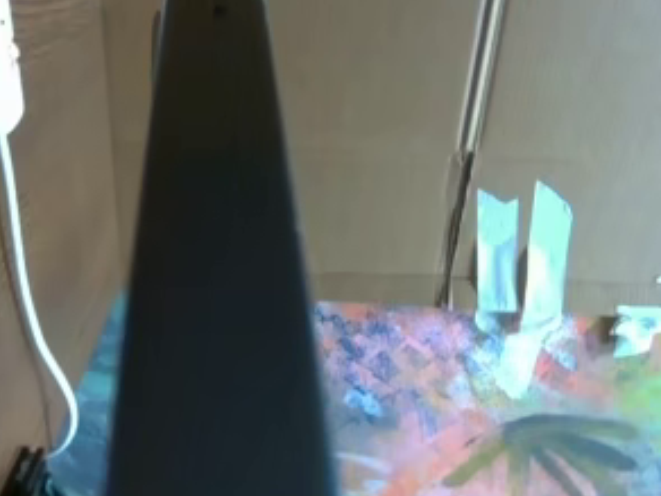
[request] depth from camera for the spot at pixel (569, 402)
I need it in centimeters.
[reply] 114.9 cm
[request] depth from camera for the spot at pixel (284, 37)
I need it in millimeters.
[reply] 873 mm
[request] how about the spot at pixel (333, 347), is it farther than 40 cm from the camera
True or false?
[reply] true
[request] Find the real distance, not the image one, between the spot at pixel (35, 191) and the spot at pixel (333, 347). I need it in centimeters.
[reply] 57.1 cm
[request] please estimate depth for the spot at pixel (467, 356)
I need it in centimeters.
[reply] 110.1 cm
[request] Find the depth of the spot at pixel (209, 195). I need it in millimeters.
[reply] 79 mm
